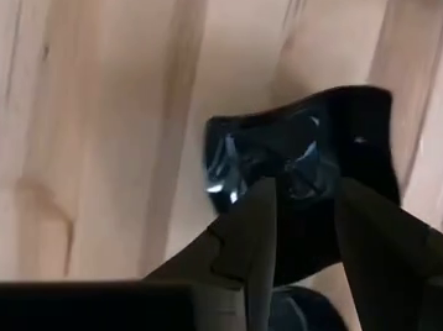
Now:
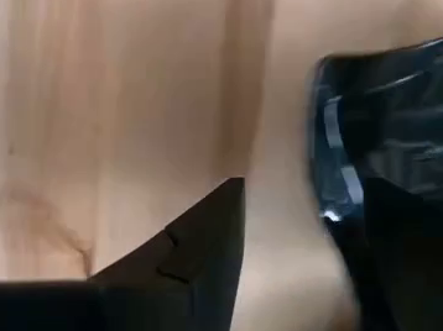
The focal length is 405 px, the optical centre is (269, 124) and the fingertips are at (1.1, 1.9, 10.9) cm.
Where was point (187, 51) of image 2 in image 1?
[141, 97]
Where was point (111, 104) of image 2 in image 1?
[93, 128]
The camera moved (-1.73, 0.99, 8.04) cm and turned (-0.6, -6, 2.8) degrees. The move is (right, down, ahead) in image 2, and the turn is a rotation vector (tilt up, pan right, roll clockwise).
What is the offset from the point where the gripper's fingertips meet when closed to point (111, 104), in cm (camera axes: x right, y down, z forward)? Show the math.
In image 1: (93, 128)
Lens distortion: small, but the shift is too small to rely on once the turn is undone
Depth ≈ 11.3 cm
Right of the camera = (x − centre x) × depth ÷ focal length = (111 − 269) × 11.3 ÷ 405 = -4.4 cm
Down from the camera = (y − centre y) × depth ÷ focal length = (104 − 124) × 11.3 ÷ 405 = -0.6 cm
Offset = (right, down, depth) − fingertips = (-4.4, -0.6, 11.3) − (1.1, 1.9, 10.9) = (-5.5, -2.5, 0.4) cm
Between the fingers? no
